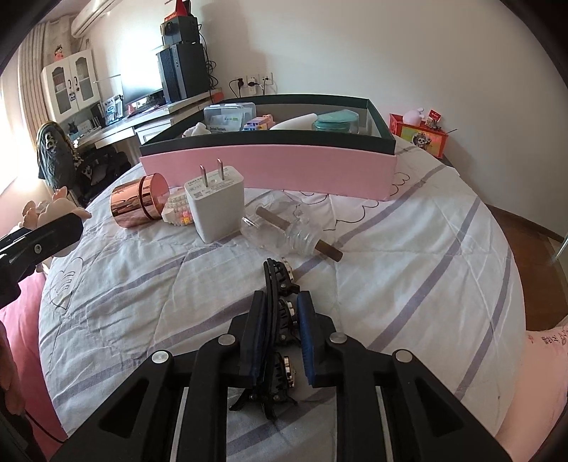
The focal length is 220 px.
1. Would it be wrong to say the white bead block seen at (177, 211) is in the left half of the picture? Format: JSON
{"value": "no"}
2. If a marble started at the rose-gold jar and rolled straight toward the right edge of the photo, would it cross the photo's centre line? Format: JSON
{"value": "yes"}
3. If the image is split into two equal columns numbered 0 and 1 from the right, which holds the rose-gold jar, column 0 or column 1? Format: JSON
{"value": "column 1"}
